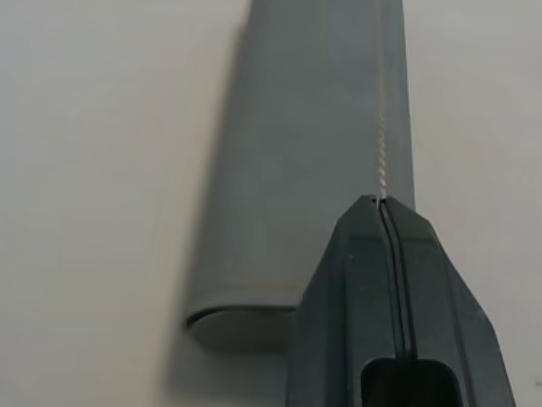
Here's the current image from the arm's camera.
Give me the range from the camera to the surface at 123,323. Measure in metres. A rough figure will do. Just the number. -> 0.19
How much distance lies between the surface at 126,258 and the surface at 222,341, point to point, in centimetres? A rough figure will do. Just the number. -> 5
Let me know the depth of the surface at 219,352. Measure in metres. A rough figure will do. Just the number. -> 0.17
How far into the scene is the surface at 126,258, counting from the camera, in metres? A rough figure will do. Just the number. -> 0.20
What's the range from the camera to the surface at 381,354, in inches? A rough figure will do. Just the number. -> 3
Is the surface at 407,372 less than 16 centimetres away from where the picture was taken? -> yes
